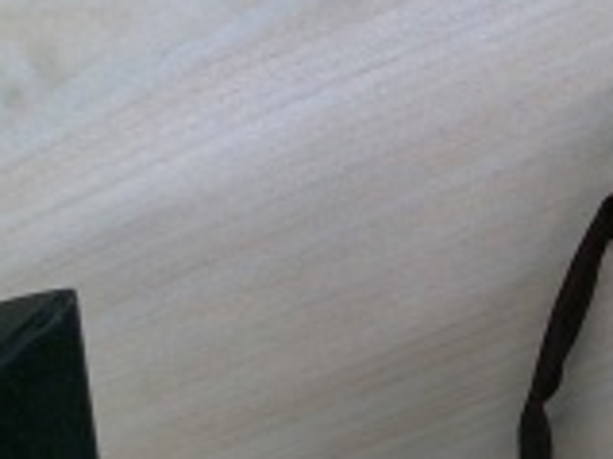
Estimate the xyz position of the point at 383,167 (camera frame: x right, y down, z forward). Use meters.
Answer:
(0.015, -0.011, 0.154)

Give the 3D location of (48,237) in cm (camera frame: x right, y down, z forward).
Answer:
(-4.6, 0.2, 16.1)

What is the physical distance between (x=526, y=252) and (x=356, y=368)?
3.7cm

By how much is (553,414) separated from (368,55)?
0.073 metres

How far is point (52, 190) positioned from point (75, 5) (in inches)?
1.36

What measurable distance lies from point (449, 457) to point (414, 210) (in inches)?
1.76

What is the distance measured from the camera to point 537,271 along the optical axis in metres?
0.146

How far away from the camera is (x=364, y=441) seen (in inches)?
5.77

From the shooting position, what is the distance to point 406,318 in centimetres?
14.9

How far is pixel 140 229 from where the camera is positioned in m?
0.159

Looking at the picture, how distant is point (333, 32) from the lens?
0.159 meters

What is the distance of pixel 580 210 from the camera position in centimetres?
14.7

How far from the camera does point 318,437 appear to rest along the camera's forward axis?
0.485ft

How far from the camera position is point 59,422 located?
91mm

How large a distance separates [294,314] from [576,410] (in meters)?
0.053

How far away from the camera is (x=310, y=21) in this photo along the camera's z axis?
0.160m

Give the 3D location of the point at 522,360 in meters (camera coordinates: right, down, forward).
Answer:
(0.039, 0.023, 0.144)

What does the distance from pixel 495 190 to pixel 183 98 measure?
5.9 centimetres
